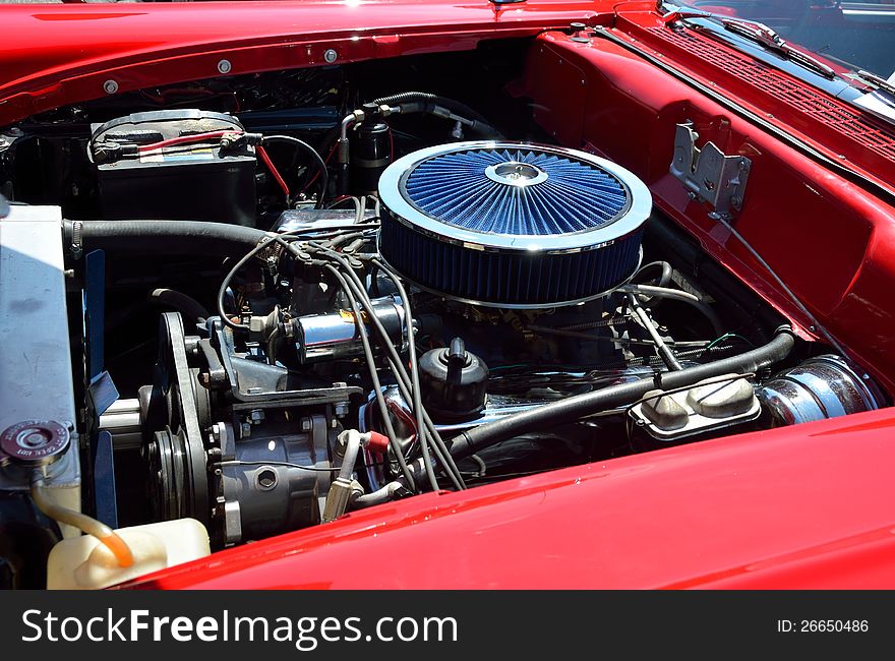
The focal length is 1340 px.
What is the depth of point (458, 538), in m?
1.324
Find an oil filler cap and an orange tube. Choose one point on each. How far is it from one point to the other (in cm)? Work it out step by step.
Oil filler cap: pixel (453, 381), depth ≈ 165.3 cm
Orange tube: pixel (81, 523), depth ≈ 129.7 cm
Offset across the image ≈ 38.1 cm
Depth offset = 165.3 − 129.7 = 35.6 cm
Straight-line distance = √(offset across the image² + depth offset²) = √(38.1² + 35.6²) = 52.1 cm
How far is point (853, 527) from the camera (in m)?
1.349
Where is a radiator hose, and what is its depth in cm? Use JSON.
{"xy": [614, 399], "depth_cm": 165.2}
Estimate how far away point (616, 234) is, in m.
1.739
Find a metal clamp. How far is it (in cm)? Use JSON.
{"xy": [709, 172], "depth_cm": 197.8}
